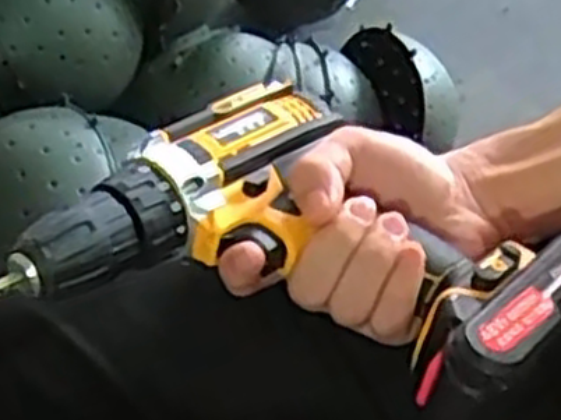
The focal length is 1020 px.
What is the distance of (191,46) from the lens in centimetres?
115.0

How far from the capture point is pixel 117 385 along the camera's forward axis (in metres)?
0.496

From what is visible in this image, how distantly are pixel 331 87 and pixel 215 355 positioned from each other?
67.1 cm

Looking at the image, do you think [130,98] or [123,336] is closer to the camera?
[123,336]

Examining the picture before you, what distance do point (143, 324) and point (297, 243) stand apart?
9.5cm

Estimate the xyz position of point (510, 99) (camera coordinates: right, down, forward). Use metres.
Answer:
(0.310, -0.149, 1.377)

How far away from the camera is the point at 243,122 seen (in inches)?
19.55

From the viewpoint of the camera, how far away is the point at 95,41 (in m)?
1.006

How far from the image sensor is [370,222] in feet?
1.493

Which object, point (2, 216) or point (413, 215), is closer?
point (413, 215)

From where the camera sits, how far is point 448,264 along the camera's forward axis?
0.454 metres

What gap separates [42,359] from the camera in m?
0.503

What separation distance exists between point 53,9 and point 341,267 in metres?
0.624

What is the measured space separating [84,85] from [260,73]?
194mm

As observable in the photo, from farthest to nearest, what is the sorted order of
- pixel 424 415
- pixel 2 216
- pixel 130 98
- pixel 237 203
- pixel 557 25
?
1. pixel 557 25
2. pixel 130 98
3. pixel 2 216
4. pixel 237 203
5. pixel 424 415

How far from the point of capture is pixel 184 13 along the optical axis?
104.9 centimetres

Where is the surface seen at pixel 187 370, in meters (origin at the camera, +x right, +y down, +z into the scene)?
(-0.045, 0.078, 0.495)

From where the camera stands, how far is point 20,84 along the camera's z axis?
0.987m

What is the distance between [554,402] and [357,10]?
39.12 inches

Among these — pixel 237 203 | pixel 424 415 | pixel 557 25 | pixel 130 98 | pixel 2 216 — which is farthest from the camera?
pixel 557 25

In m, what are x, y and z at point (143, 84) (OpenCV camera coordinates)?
(-0.146, -0.134, 1.082)

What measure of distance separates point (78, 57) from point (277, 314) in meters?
0.581
